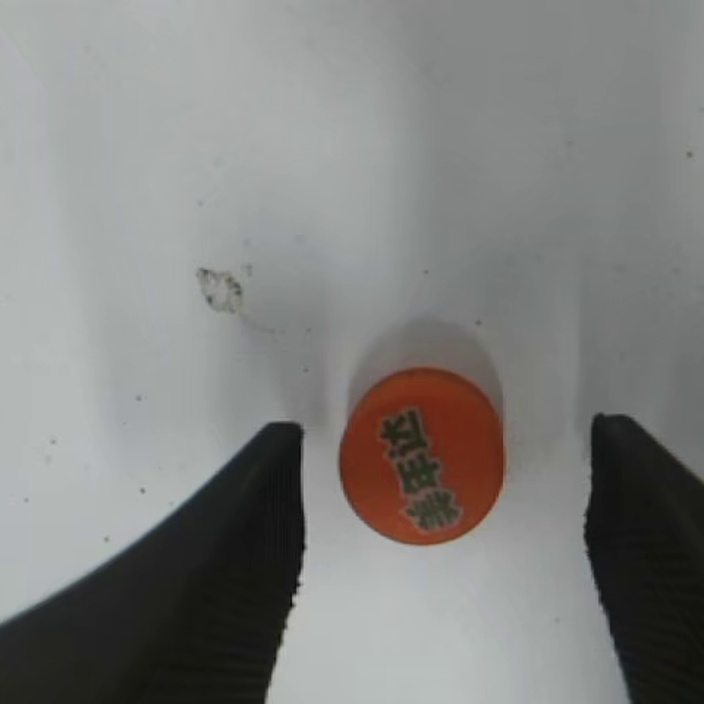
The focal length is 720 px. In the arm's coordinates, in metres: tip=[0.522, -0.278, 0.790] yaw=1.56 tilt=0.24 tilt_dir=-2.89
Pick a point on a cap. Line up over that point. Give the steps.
Cap: pixel (420, 456)
Where the gripper would land: (448, 476)
Offset right in the picture ≈ -0.004 m
Offset up in the picture ≈ 0.006 m
Picture right, in the arm's axes = (cos(yaw), sin(yaw)) = (cos(1.56), sin(1.56)) = (0.011, 1.000)
Picture up, in the arm's axes = (-sin(yaw), cos(yaw)) = (-1.000, 0.011)
Move = offset right × picture right + offset up × picture up = -0.004 × (0.011, 1.000) + 0.006 × (-1.000, 0.011) = (-0.006, -0.004) m
Target = tip + move = (0.522, -0.278) + (-0.006, -0.004) = (0.516, -0.282) m
Distance to move = √((-0.006)² + (-0.004)²) = 0.007 m
Lined up before the move (within 0.02 m)? 0.007 < 0.02, so yes
